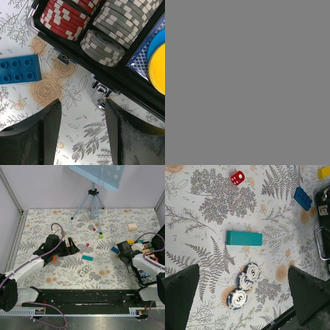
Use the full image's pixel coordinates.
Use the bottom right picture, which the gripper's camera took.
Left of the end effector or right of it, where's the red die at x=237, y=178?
For the red die at x=237, y=178, it's left.
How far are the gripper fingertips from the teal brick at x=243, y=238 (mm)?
roughly 132 millimeters
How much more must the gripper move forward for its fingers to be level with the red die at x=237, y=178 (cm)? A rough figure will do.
Around 17 centimeters forward.
